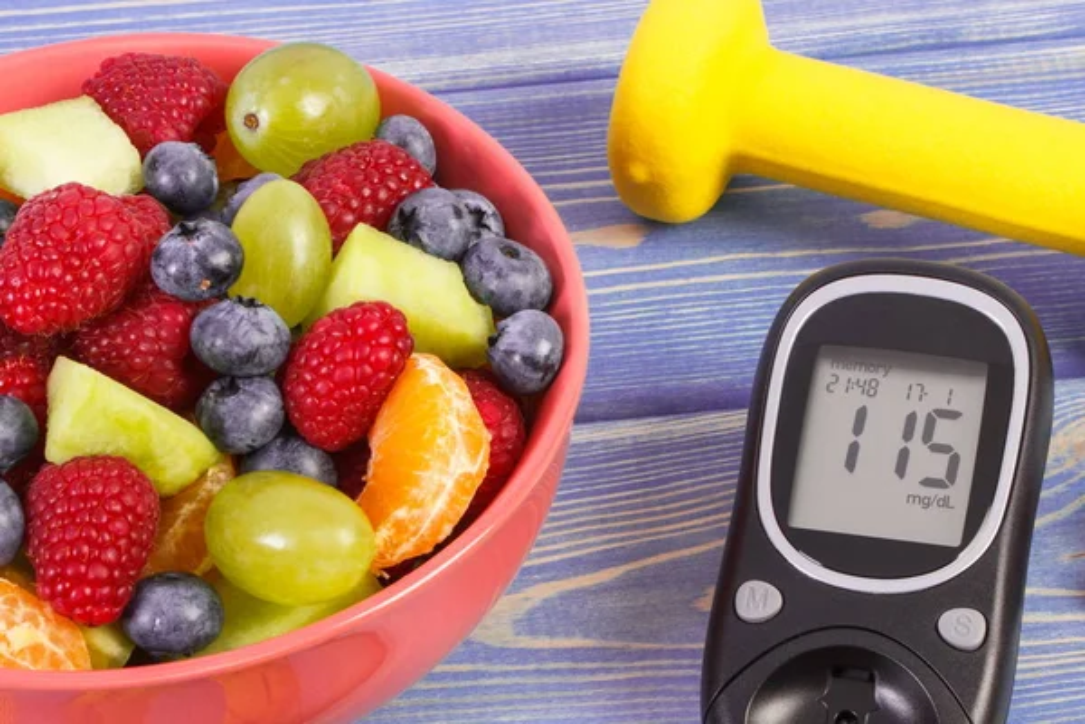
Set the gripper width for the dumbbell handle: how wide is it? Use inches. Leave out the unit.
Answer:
0.9
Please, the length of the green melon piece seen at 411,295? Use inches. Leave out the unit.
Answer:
1.1
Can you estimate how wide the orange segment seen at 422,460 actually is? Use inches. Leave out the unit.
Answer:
0.7
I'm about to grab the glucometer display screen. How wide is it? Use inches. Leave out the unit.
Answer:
1.3
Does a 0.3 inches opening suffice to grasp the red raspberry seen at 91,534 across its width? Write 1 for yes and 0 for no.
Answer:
0
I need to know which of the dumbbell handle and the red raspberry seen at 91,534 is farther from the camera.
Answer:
dumbbell handle
